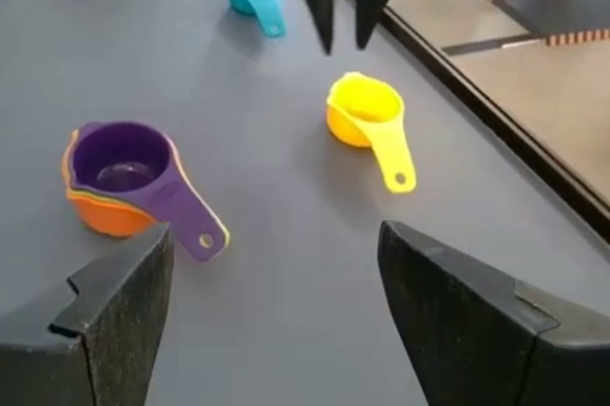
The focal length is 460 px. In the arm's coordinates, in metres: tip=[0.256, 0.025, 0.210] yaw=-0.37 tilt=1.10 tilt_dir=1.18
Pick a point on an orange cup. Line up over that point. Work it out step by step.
Orange cup: pixel (108, 212)
Spot straight below the gripper: below the picture
Gap right in the picture ≈ -0.102 m
Gap up in the picture ≈ 0.145 m
Picture right, in the arm's axes = (cos(yaw), sin(yaw)) = (cos(-0.37), sin(-0.37)) = (0.932, -0.362)
Picture up, in the arm's axes = (-sin(yaw), cos(yaw)) = (0.362, 0.932)
Move = gap right × picture right + gap up × picture up = -0.102 × (0.932, -0.362) + 0.145 × (0.362, 0.932) = (-0.043, 0.172) m
New position = tip + move = (0.256, 0.025) + (-0.043, 0.172) = (0.213, 0.197) m
Distance to move = √((-0.043)² + 0.172²) = 0.177 m
Lined up to begin with (within 0.02 m)? 0.177 ≥ 0.02, so no
